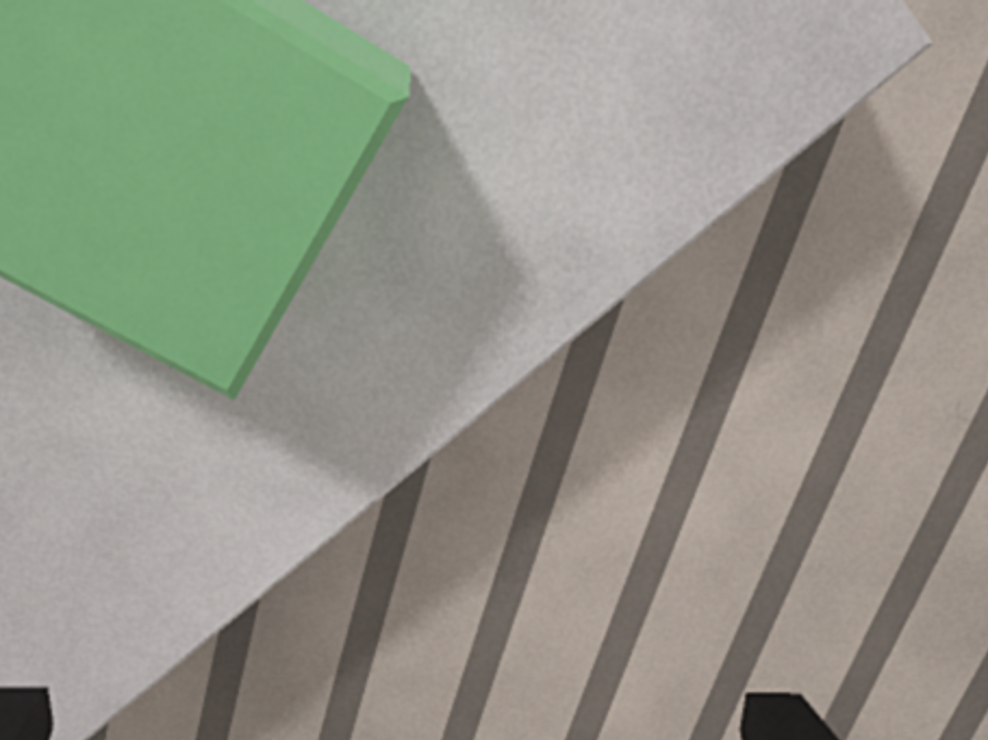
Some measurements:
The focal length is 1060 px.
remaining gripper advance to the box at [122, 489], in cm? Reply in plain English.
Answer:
Moving straight along its axis, the tool tip reaches the level of the box at [122, 489] after 5.7 cm.
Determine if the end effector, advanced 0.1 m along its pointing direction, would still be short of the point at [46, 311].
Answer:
nope
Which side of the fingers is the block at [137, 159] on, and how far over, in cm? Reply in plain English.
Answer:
Centering the tool tip on the block at [137, 159] calls for a sideways translation of 2.6 cm to the left.
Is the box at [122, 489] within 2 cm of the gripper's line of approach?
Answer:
nope
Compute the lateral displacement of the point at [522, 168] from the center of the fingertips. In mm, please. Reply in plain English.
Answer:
The side-to-side move that centers the gripper on the point at [522, 168] is 16 mm to the right.
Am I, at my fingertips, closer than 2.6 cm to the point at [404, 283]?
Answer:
nope
